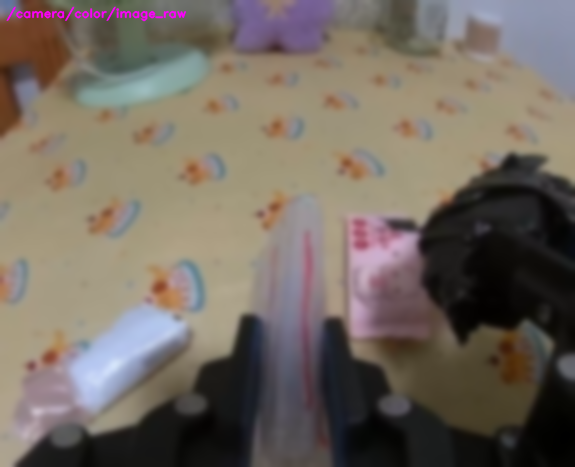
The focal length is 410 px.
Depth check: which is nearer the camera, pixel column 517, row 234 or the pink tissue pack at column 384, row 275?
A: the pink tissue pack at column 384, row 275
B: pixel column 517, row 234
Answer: B
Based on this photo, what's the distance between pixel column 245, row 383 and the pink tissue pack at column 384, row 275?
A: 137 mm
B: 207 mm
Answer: A
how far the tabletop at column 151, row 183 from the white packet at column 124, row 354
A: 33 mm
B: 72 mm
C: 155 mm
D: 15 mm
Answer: C
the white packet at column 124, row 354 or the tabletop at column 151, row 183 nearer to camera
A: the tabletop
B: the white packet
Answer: B
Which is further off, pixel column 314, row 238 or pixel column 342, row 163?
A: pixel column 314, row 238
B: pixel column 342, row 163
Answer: B
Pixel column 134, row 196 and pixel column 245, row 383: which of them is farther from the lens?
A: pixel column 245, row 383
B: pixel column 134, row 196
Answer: B
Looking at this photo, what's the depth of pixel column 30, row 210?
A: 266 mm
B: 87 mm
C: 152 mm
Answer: A
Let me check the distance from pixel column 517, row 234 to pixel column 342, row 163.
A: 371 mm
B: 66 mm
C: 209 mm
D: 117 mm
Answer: C
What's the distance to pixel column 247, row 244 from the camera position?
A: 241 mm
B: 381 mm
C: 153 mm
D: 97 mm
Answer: A
